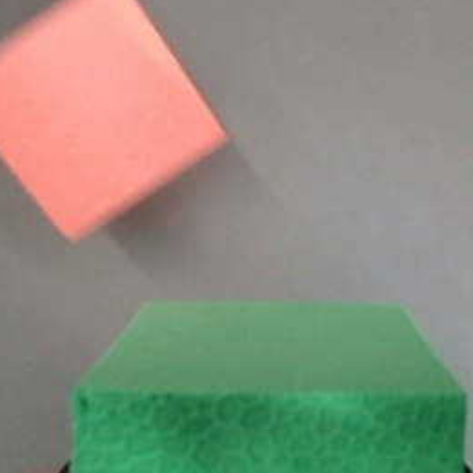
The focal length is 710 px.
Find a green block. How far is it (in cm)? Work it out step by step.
Location: (266, 459)
Endpoints: (71, 460), (462, 460)
Apparent size = 462 − 71 = 391 px
True size ≈ 5.7 cm
Depth = focal length × true size / apparent size = 710 × 5.7 / 391 = 10.4 cm
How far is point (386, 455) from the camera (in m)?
0.100
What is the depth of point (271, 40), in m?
0.283
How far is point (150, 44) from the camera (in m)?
0.217
